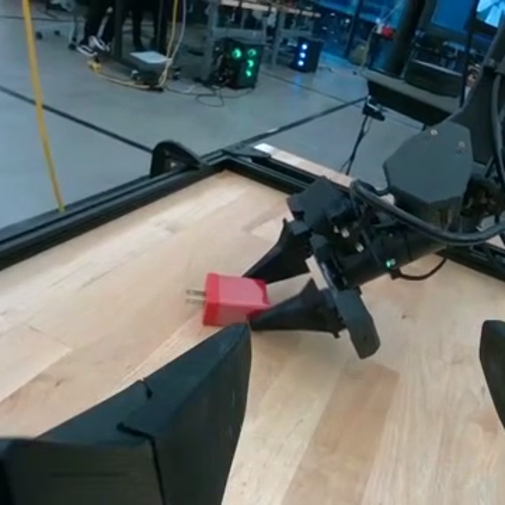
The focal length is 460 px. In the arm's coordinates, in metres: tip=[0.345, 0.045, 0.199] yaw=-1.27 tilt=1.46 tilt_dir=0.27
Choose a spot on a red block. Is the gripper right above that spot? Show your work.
Red block: at (236, 298)
Going straight down, the gripper lands: below the picture
Error right in the picture ≈ -0.042 m
Error up in the picture ≈ 0.256 m
Picture right, in the arm's axes = (cos(yaw), sin(yaw)) = (cos(-1.27), sin(-1.27)) = (0.296, -0.955)
Picture up, in the arm's axes = (-sin(yaw), cos(yaw)) = (0.955, 0.296)
Move = error right × picture right + error up × picture up = -0.042 × (0.296, -0.955) + 0.256 × (0.955, 0.296) = (0.232, 0.116) m
New position = tip + move = (0.345, 0.045) + (0.232, 0.116) = (0.577, 0.161) m
Length of the move = √(0.232² + 0.116²) = 0.259 m
Lined up (within 0.02 m)? 0.259 ≥ 0.02, so no
